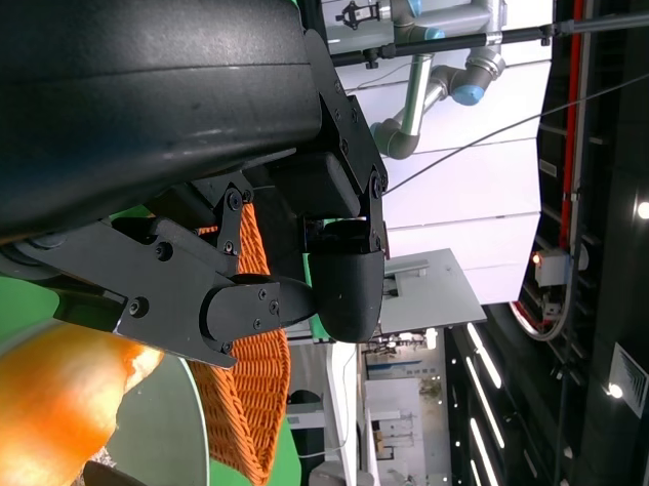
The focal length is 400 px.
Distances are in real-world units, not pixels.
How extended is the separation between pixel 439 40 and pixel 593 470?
551.2 centimetres

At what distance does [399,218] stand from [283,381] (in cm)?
184.9

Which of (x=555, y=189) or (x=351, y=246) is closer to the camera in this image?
(x=351, y=246)

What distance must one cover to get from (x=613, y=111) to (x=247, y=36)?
4671mm

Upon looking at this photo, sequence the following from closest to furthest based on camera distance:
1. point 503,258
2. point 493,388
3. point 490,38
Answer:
point 490,38
point 503,258
point 493,388

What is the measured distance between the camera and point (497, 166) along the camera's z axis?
2.08m

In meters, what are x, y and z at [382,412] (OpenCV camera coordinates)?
(0.808, 2.349, 5.512)

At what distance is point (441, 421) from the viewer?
17.988ft

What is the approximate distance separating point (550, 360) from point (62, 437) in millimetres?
6248

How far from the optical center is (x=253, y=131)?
0.08 m

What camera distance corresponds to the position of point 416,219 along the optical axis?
7.439 feet

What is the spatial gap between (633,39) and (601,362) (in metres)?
3.15

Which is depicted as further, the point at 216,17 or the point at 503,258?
the point at 503,258

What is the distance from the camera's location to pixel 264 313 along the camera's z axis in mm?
121

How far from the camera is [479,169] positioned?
6.883ft

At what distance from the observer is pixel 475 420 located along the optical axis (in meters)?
5.62

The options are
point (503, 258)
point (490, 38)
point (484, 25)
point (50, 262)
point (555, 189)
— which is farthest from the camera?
point (555, 189)

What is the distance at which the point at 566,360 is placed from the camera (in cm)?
484.3

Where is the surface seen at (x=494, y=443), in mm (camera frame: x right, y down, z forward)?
(2455, 2894, 5685)

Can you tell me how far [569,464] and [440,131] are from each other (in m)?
5.08

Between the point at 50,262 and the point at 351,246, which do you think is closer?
the point at 50,262

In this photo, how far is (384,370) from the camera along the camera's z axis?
556.7cm

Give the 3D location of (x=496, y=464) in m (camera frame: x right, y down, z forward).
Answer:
(2.508, 3.234, 5.728)
